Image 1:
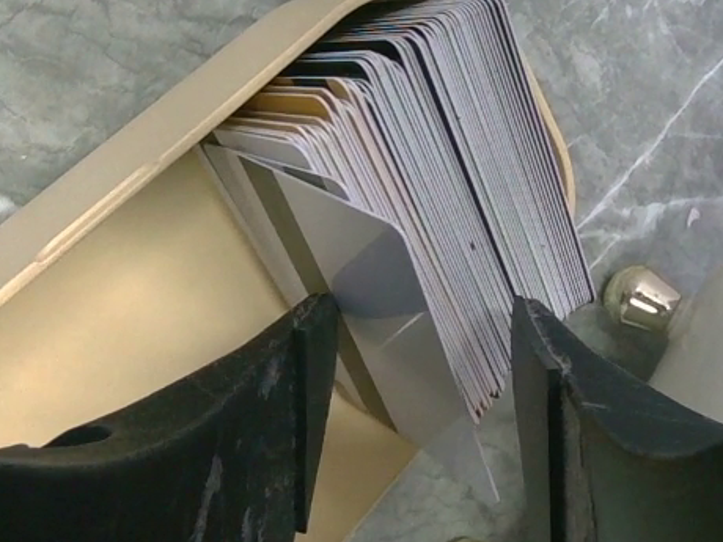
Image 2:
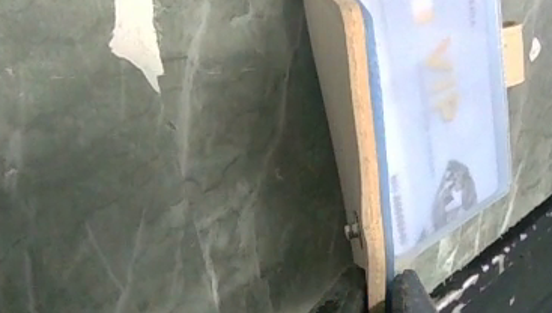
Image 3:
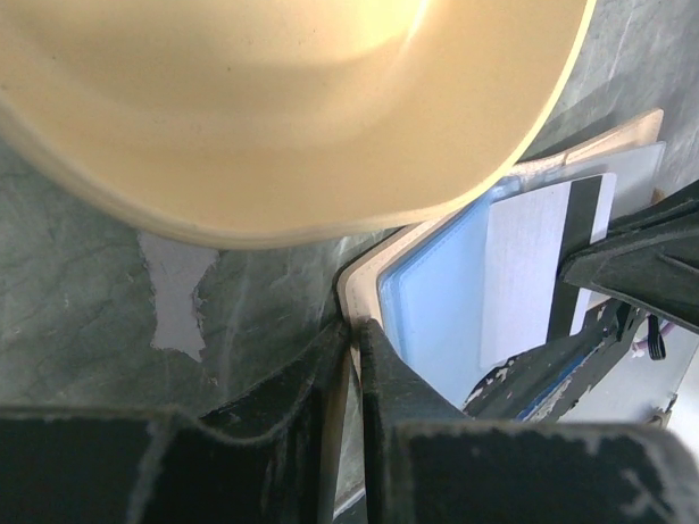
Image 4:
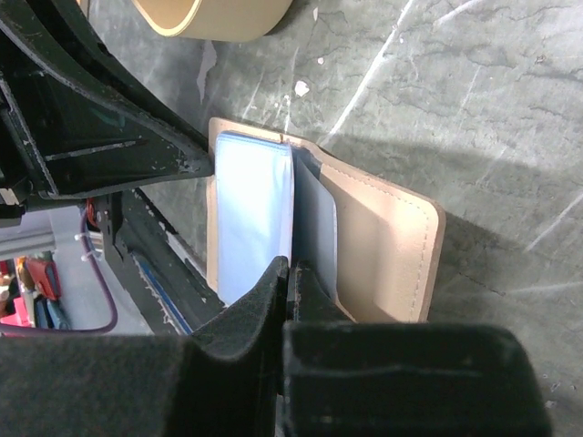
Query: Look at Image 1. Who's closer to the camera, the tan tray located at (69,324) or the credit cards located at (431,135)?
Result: The credit cards
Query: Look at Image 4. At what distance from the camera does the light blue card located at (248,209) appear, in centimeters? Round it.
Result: 19 centimetres
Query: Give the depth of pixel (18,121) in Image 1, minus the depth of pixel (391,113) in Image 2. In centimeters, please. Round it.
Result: -4 centimetres
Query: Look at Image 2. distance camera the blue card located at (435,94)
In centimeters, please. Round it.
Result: 20 centimetres
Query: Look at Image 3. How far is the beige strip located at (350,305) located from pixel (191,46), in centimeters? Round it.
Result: 8 centimetres
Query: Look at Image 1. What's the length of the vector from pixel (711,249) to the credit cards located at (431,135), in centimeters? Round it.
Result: 24 centimetres
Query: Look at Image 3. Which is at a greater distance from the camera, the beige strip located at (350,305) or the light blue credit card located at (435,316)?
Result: The light blue credit card
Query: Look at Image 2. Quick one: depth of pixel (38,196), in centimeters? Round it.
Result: 14 centimetres
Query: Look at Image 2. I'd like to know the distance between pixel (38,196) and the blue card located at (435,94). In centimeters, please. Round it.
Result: 12 centimetres
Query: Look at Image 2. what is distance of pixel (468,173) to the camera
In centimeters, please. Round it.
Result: 22 centimetres
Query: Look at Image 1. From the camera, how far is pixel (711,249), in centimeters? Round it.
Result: 31 centimetres
